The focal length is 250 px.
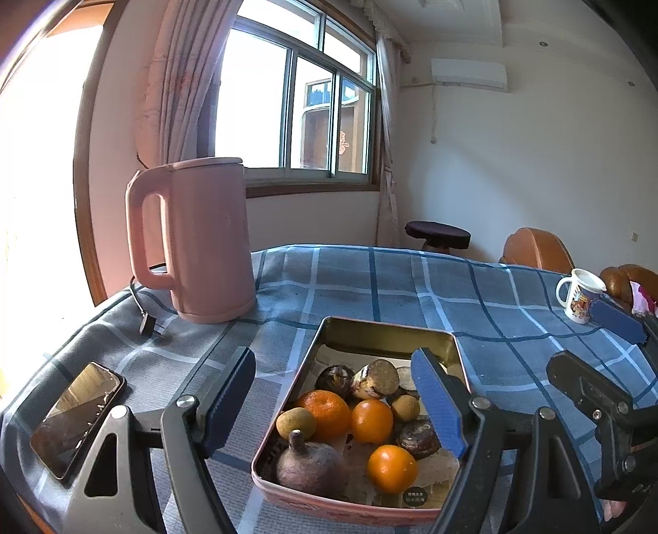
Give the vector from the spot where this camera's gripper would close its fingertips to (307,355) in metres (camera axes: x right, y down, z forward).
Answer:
(-0.021, 0.030, 0.089)

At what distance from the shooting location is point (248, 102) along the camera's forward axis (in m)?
1.061

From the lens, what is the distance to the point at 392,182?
2370 millimetres

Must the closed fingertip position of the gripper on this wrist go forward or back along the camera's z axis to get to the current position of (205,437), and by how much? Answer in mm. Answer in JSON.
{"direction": "back", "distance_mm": 70}

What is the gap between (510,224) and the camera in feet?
6.617

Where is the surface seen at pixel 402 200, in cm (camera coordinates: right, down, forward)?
(79.0, -91.5, 261.4)

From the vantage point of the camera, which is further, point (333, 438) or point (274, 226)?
point (274, 226)

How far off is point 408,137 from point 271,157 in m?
1.739

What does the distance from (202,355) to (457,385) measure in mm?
271

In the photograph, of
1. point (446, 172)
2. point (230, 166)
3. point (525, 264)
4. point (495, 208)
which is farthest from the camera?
point (446, 172)

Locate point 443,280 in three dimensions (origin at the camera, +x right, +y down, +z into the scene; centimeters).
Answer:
(21.1, -0.6, 44.4)

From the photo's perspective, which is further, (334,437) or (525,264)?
(525,264)

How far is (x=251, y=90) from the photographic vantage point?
1.040 m

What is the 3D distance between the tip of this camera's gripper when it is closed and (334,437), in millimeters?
96

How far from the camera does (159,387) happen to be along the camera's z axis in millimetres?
206

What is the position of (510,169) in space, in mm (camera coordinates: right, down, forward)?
(1755, -1120, 1833)

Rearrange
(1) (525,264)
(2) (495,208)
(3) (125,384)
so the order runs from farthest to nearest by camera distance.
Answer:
(2) (495,208), (1) (525,264), (3) (125,384)

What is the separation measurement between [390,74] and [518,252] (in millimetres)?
1940

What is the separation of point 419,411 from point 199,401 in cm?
18.0

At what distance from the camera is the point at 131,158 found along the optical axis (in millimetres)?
628

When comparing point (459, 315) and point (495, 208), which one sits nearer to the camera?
point (459, 315)

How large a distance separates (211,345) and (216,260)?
0.115 meters

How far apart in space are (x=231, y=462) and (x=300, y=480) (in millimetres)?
79

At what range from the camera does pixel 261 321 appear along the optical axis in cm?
34.6

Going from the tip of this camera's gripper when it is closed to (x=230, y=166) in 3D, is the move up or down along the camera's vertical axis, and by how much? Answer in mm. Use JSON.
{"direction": "up", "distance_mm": 189}

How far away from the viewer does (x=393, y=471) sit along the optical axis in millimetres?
132

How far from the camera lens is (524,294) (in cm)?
42.5
